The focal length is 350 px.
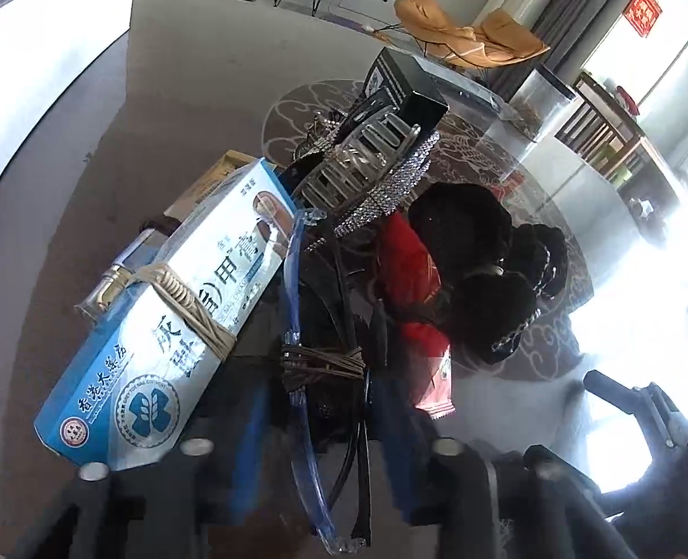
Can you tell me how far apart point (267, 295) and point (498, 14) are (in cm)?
263.1

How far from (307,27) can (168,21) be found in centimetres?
17.8

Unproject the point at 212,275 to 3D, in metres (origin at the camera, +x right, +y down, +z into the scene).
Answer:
(-0.040, -0.001, 0.101)

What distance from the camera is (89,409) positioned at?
2.59 inches

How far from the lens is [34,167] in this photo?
0.13m

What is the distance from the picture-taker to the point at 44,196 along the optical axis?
12.5 cm

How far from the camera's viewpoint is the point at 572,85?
1797mm

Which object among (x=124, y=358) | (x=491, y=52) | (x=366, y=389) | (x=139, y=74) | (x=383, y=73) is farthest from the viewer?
(x=491, y=52)

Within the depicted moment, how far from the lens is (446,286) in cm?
16.9

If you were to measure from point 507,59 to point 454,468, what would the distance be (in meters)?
2.29

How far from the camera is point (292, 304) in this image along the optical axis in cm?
11.7

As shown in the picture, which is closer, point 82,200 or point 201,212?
point 201,212

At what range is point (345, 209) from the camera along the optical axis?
147mm

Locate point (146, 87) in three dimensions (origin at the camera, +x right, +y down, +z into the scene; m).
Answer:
(-0.138, -0.139, 0.194)

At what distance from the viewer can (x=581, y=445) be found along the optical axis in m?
0.18

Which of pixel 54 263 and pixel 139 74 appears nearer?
pixel 54 263

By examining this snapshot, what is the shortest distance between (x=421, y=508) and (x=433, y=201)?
0.514 ft

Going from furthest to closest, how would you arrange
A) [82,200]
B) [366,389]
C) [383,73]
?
[383,73] → [82,200] → [366,389]

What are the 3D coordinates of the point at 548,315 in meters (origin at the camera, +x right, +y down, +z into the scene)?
(0.152, 0.025, 0.228)

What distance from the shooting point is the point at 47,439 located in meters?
0.06

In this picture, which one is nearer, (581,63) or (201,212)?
(201,212)

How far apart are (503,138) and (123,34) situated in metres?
0.45

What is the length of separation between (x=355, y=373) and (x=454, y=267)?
89mm
